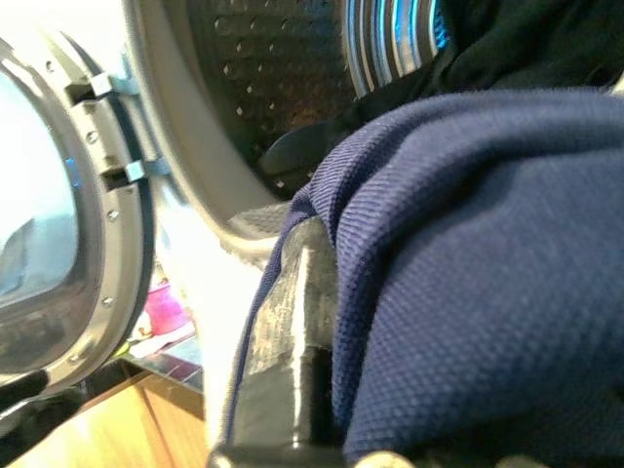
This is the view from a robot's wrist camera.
Q: Using depth, how far is the garment at <467, 292> from the spot at <25, 182> in inches? Tell me briefly.
A: Just about 16.1 inches.
Q: Where along the depth axis is the spot at <166, 260>, counting from the camera in inches? Answer in a sentence.
A: Its depth is about 14.6 inches.
Q: camera to the garment at <467, 292> distance pls
Measure in inches. Tell me briefly.
A: Approximately 2.2 inches.
Q: Which one is closer up, the spot at <167, 87> or the spot at <367, 191>? Answer in a sentence.
A: The closer one is the spot at <367, 191>.
Q: Find the distance between the spot at <391, 146> and the camera. Measure in inches. Tell me briefly.
A: Maybe 2.4 inches.
Q: Does the spot at <24, 260> lie farther from the camera than the spot at <345, 206>? Write 1 for yes and 0 for no.
A: 1
Q: What's the distance from my viewpoint to the spot at <25, 182> in inches? Answer in a sentence.
A: The spot at <25, 182> sits about 13.8 inches away.
Q: Straight-line distance, the spot at <391, 146> to the spot at <24, 260> in inches? Tell me briefly.
A: About 16.5 inches, straight-line.
